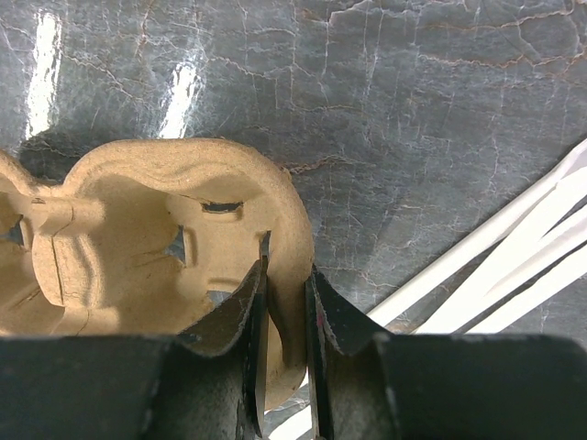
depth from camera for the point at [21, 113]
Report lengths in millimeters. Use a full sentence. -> The estimated depth of the point at [21, 113] from the camera is 188 mm.
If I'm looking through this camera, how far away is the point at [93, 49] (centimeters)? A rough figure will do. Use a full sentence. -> The distance between the lens and the point at [93, 49] is 17 cm.
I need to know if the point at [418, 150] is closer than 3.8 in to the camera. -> No.
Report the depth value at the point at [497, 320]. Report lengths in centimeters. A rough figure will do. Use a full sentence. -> The range from the camera to the point at [497, 320] is 19 cm.
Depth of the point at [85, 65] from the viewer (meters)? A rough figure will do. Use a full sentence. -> Seen from the camera, the point at [85, 65] lies at a depth of 0.17 m.
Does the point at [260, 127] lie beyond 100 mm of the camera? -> Yes.
